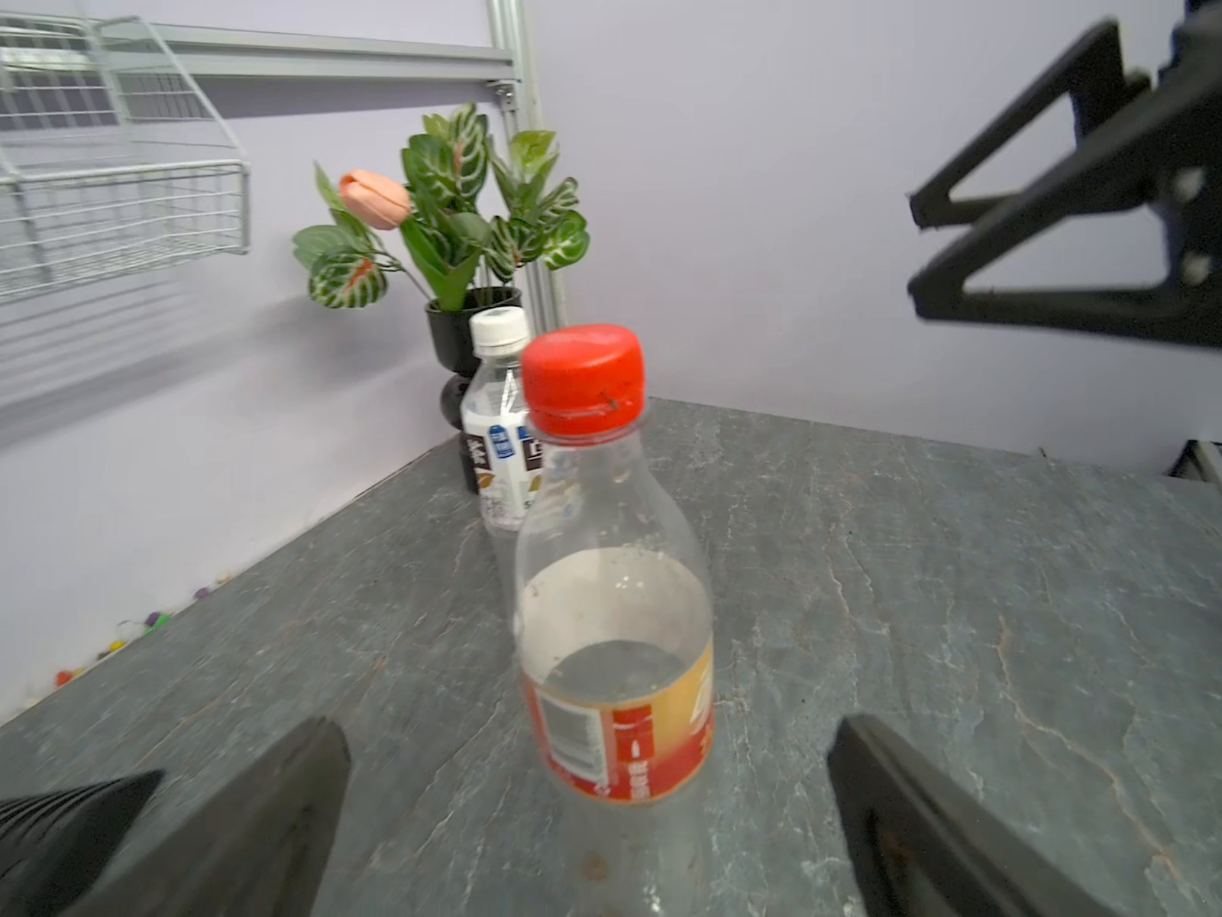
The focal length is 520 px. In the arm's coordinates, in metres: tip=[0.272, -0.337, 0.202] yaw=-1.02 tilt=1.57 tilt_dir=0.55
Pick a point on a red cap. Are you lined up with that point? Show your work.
Red cap: pixel (584, 379)
Where the gripper would land, going straight down: below the image
Gap right in the image ~ 0.007 m
Gap up in the image ~ 0.046 m
Image right, in the arm's axes = (cos(yaw), sin(yaw)) = (cos(-1.02), sin(-1.02)) = (0.523, -0.852)
Image up, in the arm's axes = (-sin(yaw), cos(yaw)) = (0.852, 0.523)
Move = gap right * image right + gap up * image up = 0.007 * (0.523, -0.852) + 0.046 * (0.852, 0.523) = (0.043, 0.018) m
New position = tip + move = (0.272, -0.337) + (0.043, 0.018) = (0.315, -0.319) m
Distance to move = sqrt(0.043**2 + 0.018**2) = 0.047 m
Lined up (within 0.02 m)? 0.047 >= 0.02, so no
